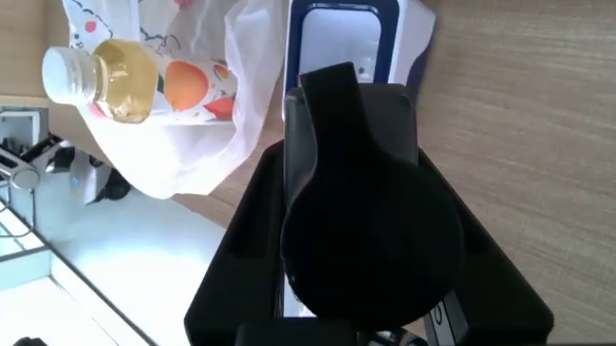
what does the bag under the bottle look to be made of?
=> It looks like thin, translucent white plastic.
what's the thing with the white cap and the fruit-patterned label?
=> It's a drink bottle.
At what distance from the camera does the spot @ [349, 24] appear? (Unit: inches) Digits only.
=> 9.0
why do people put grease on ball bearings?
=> Grease reduces friction and wear between the balls and races and helps prevent corrosion.
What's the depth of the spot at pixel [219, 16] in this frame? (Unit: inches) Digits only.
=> 14.8
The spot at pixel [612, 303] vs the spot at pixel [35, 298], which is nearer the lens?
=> spot at pixel [612, 303]
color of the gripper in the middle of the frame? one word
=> Black
